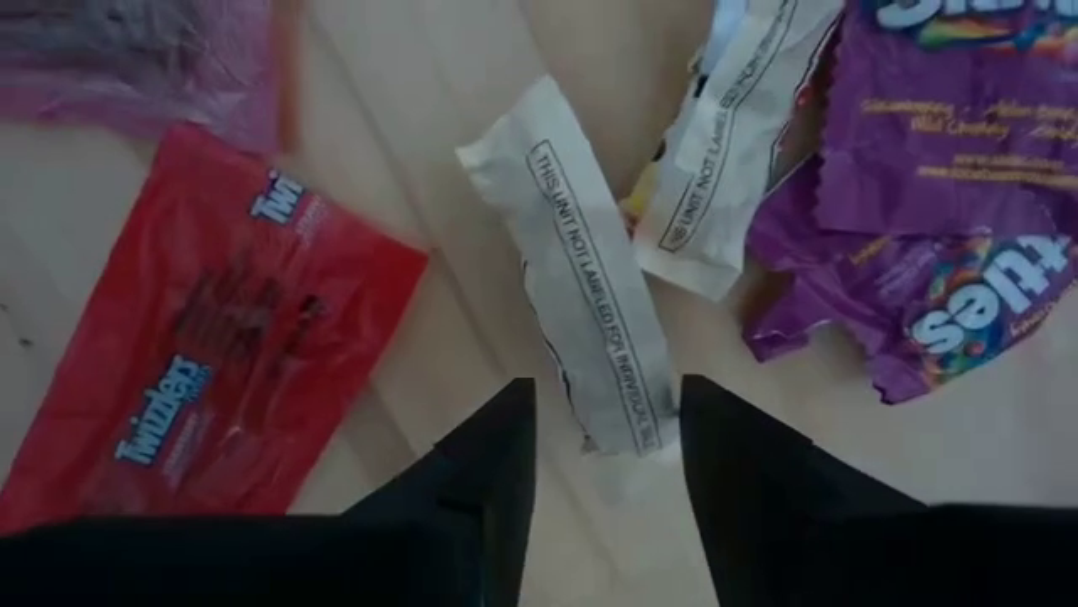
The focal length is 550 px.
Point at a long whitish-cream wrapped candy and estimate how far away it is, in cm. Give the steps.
Position in the image: (580, 295)
Edges: (507, 113), (655, 451)
Span in pixels = √((655 - 507)² + (451 - 113)²) = 369 px
True span ≈ 7.0 cm
Depth = focal length · true span / span in pixels = 550 · 7.0 / 369 = 10.4 cm
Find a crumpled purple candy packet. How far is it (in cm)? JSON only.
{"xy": [944, 201], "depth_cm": 11.2}
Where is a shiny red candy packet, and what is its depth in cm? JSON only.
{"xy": [221, 365], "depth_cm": 11.1}
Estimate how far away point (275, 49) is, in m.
0.10
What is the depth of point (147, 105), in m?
0.10
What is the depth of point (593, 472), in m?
0.13
